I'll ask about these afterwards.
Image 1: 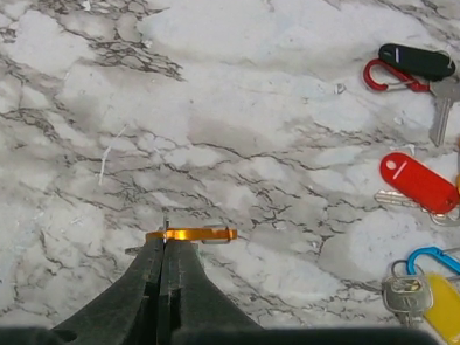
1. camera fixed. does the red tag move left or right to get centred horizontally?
left
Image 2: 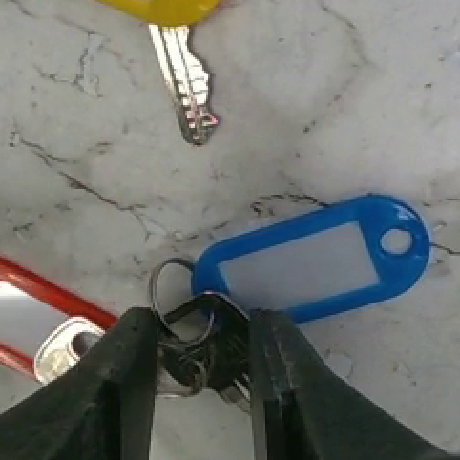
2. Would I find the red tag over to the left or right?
left
